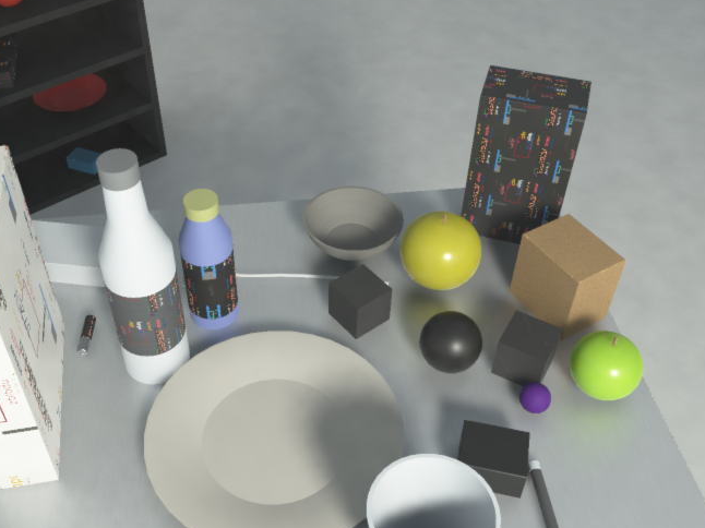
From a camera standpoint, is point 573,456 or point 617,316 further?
point 617,316

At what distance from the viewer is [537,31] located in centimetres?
251.9

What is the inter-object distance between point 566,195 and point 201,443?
4.743 ft

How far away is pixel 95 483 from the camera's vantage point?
66.9 centimetres

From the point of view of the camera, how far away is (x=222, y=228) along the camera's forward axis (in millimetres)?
724

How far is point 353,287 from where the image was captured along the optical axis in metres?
0.778

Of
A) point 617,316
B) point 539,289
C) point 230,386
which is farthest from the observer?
point 617,316

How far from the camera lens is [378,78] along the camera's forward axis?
2306mm

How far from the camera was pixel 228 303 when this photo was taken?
777mm

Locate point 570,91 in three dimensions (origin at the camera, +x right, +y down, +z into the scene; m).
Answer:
(0.207, -0.165, 0.790)

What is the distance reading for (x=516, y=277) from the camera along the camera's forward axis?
0.818m

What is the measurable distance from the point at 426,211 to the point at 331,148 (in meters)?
1.168

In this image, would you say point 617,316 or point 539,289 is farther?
point 617,316

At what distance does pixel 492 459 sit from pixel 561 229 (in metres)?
0.243

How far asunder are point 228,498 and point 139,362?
149 mm

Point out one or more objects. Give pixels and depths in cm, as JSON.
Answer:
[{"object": "cube", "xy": [525, 349], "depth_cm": 72.9}, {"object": "plate", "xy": [272, 441], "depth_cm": 69.9}, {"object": "battery", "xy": [86, 336], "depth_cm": 76.6}, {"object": "bowl", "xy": [353, 222], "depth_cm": 90.2}]

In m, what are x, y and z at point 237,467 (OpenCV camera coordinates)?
(-0.095, 0.168, 0.680)

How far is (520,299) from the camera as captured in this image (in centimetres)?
82.7
